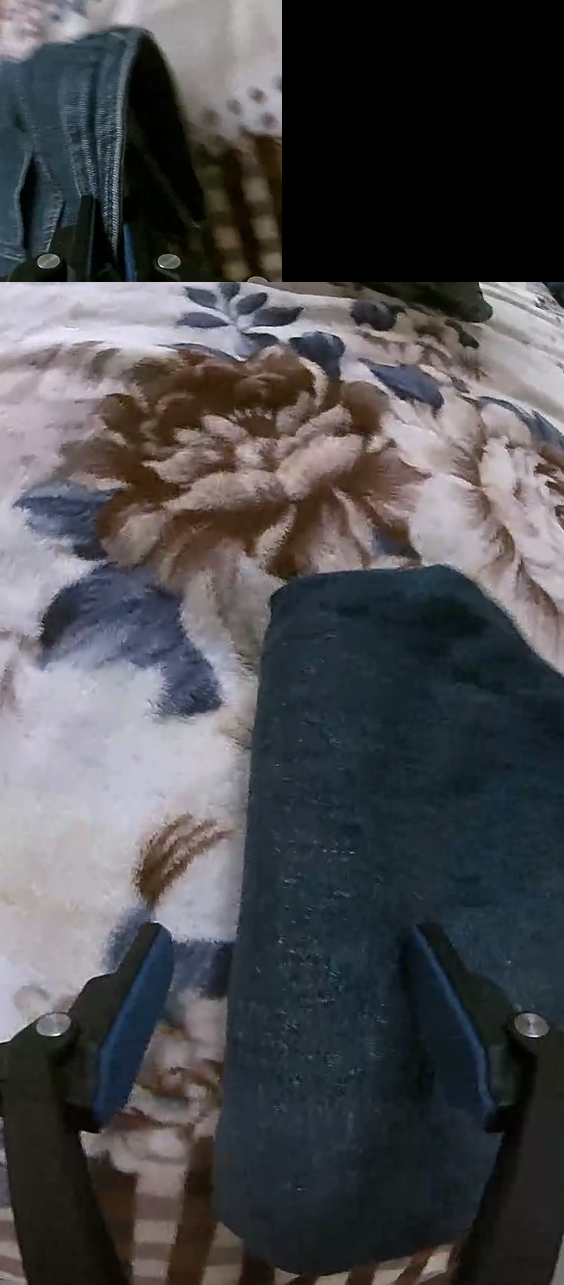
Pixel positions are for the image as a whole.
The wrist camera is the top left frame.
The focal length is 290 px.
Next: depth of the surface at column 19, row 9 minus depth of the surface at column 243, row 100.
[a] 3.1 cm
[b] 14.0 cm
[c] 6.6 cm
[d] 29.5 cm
[c] 6.6 cm
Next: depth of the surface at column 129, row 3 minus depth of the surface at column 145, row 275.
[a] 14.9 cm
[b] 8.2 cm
[a] 14.9 cm
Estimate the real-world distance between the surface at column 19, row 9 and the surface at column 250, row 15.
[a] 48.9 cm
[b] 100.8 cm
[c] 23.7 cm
[c] 23.7 cm
